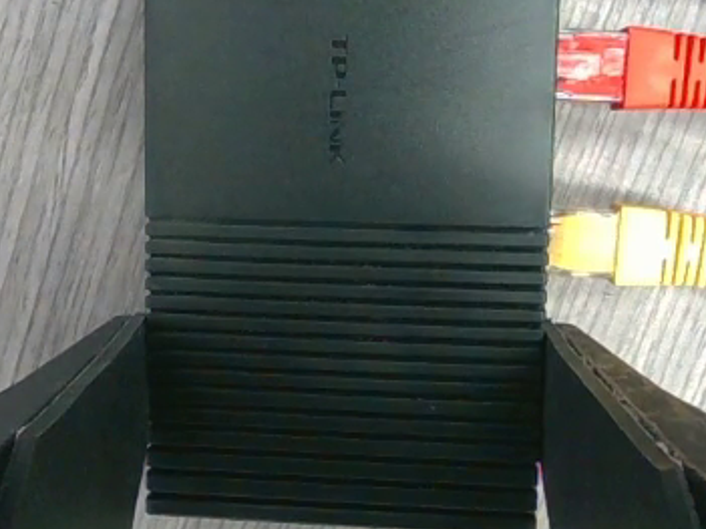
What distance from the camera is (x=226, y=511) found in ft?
0.47

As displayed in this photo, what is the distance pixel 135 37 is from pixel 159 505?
0.278ft

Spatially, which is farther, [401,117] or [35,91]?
[35,91]

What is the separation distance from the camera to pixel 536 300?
5.37 inches

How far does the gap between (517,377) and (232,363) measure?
1.80 inches

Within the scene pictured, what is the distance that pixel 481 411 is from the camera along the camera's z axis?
0.14 meters

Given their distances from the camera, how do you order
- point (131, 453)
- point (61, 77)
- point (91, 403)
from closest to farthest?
1. point (91, 403)
2. point (131, 453)
3. point (61, 77)

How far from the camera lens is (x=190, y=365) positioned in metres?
0.14

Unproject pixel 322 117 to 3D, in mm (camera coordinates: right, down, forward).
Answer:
(-5, -23, 134)

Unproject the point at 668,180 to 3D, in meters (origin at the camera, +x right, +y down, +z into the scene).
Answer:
(0.062, -0.017, 0.169)

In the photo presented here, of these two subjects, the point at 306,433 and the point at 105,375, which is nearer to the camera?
the point at 105,375

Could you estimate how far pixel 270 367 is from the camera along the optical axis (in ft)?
0.46

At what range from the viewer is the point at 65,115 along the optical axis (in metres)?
0.16

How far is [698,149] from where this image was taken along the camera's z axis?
6.61 inches

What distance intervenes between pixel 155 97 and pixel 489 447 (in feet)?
0.25

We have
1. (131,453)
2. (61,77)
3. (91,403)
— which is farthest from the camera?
(61,77)

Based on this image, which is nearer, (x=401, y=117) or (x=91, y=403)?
(x=91, y=403)

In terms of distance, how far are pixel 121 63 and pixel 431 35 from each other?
64mm

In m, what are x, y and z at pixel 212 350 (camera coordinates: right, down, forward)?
(-0.023, 0.014, 0.141)

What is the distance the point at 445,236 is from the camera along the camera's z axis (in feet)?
0.44

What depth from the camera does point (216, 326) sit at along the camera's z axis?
14.0cm

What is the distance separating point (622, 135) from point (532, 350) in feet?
0.18

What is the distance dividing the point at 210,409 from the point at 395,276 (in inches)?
1.47
